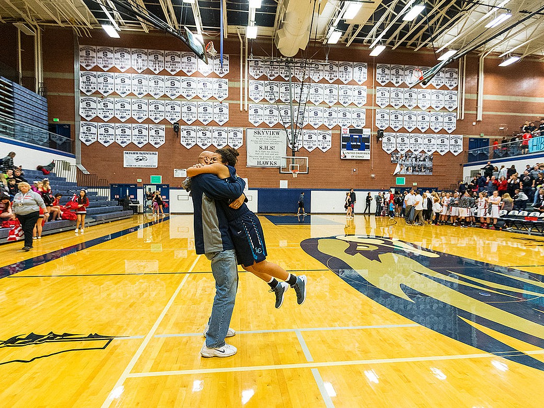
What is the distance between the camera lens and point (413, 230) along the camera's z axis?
37.9ft

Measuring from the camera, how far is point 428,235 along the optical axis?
996cm

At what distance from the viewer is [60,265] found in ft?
17.8

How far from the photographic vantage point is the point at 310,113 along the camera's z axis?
20828 millimetres

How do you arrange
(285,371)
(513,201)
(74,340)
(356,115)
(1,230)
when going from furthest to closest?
(356,115), (513,201), (1,230), (74,340), (285,371)

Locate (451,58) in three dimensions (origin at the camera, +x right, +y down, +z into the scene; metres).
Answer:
(8.66, -7.02, 15.13)

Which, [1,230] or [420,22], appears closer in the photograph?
[1,230]

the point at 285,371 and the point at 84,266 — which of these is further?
the point at 84,266

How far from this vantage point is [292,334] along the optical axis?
282 centimetres

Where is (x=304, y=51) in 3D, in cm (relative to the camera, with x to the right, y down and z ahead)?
(213, -1006, 2036)

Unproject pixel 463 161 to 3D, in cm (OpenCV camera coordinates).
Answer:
(1352, -303, 2208)

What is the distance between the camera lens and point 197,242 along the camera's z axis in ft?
8.02

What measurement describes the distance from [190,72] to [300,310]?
19.9 meters

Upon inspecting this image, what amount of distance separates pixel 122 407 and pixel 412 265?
501 centimetres

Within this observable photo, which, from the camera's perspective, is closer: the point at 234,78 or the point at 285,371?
the point at 285,371

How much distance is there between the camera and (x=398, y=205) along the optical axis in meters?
20.5

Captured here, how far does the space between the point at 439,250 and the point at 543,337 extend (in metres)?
4.63

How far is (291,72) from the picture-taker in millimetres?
20371

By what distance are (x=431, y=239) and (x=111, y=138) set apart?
61.2 feet

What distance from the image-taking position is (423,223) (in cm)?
1457

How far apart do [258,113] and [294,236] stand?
13.0 meters

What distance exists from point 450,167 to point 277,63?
549 inches

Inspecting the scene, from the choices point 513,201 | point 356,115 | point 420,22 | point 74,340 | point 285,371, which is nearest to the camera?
point 285,371
